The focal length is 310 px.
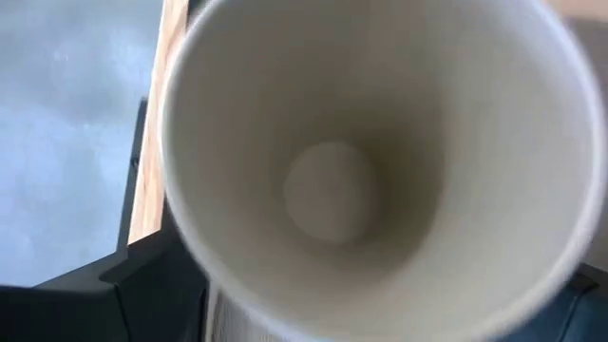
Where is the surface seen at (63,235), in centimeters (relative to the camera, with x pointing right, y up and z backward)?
(-79.1, -19.9, -99.1)

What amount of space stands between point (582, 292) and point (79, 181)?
1.25 metres

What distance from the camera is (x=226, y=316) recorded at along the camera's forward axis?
14.7cm

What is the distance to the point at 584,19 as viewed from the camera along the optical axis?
177 millimetres

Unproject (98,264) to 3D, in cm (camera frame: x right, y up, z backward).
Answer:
(-4.5, -1.9, -6.6)

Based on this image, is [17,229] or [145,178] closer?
[145,178]

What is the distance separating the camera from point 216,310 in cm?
14.7

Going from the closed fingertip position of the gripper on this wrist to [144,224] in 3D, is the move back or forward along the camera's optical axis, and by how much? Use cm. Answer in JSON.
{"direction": "forward", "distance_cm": 4.5}

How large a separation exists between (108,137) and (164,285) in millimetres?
1162

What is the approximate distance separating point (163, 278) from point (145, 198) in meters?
0.10

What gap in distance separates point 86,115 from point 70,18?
0.40 m

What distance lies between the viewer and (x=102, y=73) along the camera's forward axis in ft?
3.51

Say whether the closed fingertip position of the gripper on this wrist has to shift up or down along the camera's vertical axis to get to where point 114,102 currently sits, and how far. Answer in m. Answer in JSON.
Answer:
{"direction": "up", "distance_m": 0.267}

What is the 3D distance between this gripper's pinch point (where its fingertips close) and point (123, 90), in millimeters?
1189

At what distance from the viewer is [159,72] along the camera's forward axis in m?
0.17

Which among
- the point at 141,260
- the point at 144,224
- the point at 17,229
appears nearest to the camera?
the point at 141,260

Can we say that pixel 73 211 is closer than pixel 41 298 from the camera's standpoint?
No

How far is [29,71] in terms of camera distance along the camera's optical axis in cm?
108.8

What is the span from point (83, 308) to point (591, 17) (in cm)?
26.3

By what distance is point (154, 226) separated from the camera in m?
0.15

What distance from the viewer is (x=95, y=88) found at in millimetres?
1062

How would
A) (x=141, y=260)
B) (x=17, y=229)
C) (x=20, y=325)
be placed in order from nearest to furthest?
(x=20, y=325), (x=141, y=260), (x=17, y=229)

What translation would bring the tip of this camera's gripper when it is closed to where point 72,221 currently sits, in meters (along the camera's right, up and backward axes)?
(-0.775, -0.138, -0.888)

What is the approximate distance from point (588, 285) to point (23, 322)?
0.10 m

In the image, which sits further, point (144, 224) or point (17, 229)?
point (17, 229)

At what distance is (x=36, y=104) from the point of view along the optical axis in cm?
106.1

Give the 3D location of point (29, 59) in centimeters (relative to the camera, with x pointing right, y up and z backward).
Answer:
(-99.4, 41.3, -109.8)
